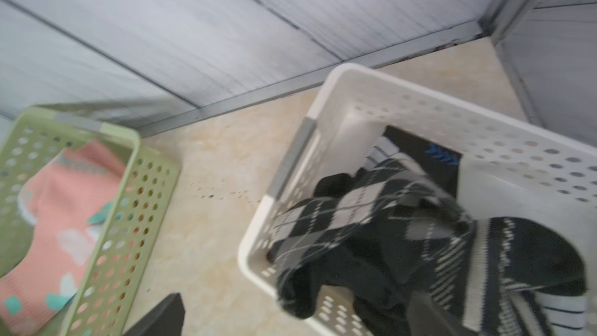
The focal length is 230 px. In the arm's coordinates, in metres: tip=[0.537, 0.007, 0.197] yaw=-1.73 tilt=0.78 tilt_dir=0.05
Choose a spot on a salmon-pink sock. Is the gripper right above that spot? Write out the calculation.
Salmon-pink sock: at (69, 193)
Where the gripper would land: (332, 262)
Error right in the picture ≈ -0.284 m
Error up in the picture ≈ 0.068 m
Picture right, in the arm's axes = (cos(yaw), sin(yaw)) = (cos(-1.73), sin(-1.73)) = (-0.159, -0.987)
Picture up, in the arm's axes = (-sin(yaw), cos(yaw)) = (0.987, -0.159)
Move = error right · picture right + error up · picture up = -0.284 · (-0.159, -0.987) + 0.068 · (0.987, -0.159) = (0.112, 0.269) m
Goal = tip + move = (0.537, 0.007) + (0.112, 0.269) = (0.649, 0.276) m
Length of the move = √(0.112² + 0.269²) = 0.291 m
Lined up (within 0.02 m)? 0.291 ≥ 0.02, so no
